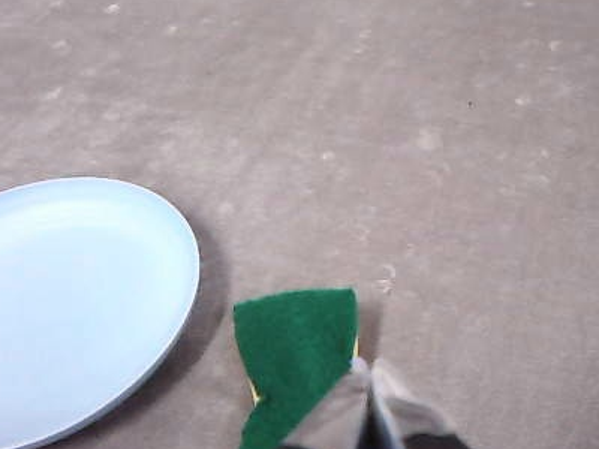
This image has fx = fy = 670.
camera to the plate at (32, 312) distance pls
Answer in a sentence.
The range from the camera to the plate at (32, 312) is 42.4 centimeters.
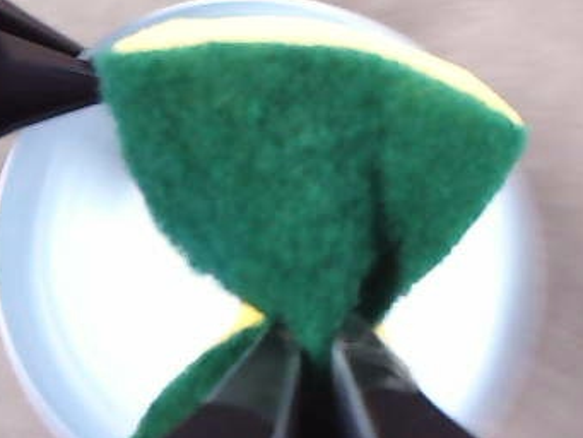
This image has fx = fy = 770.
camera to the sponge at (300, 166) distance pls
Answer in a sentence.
The range from the camera to the sponge at (300, 166) is 13.1 centimeters.
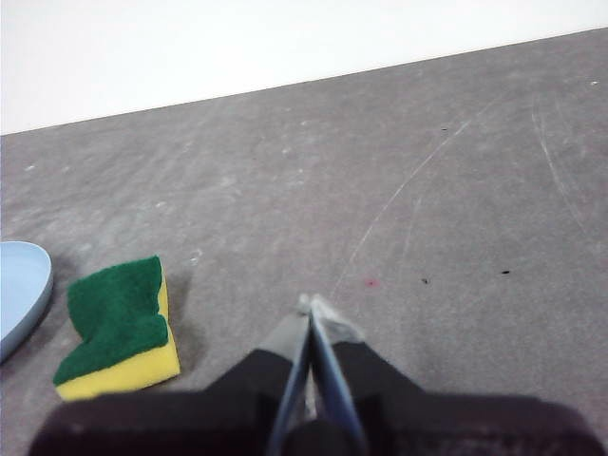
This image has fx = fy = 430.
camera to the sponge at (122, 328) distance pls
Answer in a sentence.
The range from the camera to the sponge at (122, 328) is 26.8 centimeters.
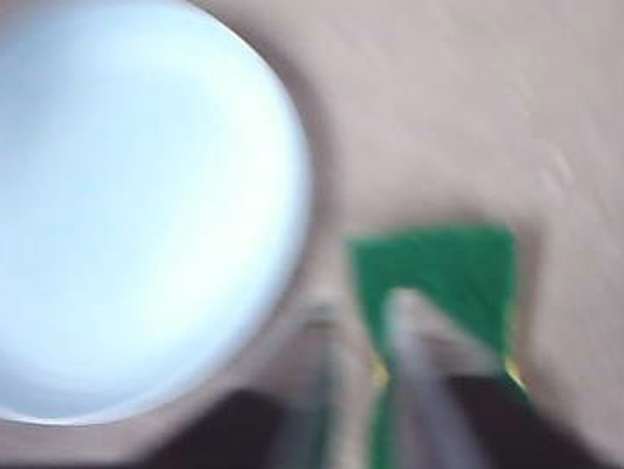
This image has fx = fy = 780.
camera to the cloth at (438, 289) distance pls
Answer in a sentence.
The range from the camera to the cloth at (438, 289) is 30.3 centimeters.
